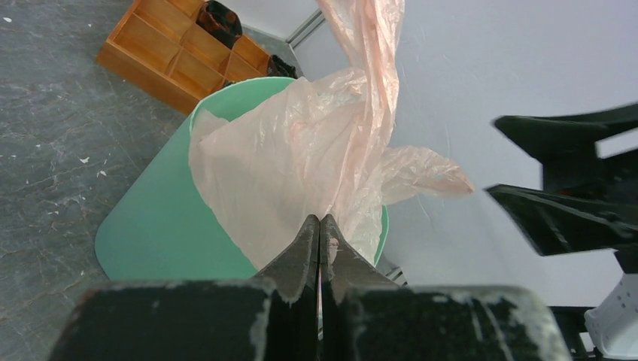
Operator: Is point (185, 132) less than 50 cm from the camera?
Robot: Yes.
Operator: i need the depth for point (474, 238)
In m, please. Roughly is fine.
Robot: Around 0.75 m.
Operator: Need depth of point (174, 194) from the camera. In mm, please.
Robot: The depth is 262 mm.
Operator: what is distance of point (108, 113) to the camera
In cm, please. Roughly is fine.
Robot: Around 45 cm.
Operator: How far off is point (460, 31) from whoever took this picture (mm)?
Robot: The camera is 730 mm from point (460, 31).
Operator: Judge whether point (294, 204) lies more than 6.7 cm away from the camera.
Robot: Yes.
